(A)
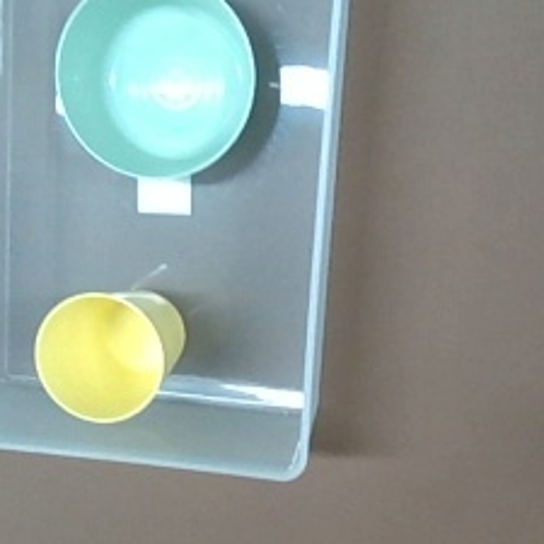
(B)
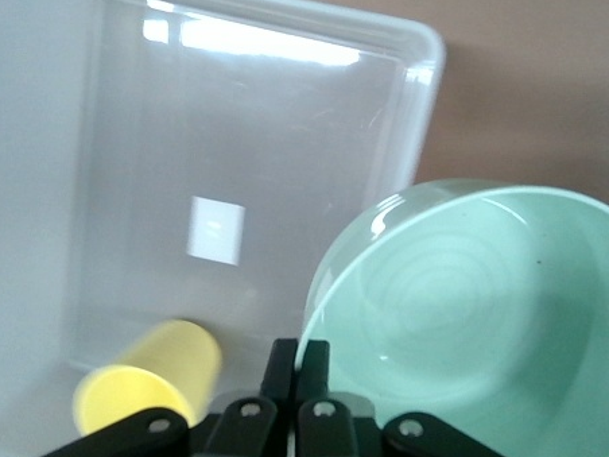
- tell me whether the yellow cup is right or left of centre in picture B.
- Left
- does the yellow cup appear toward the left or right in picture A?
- Left
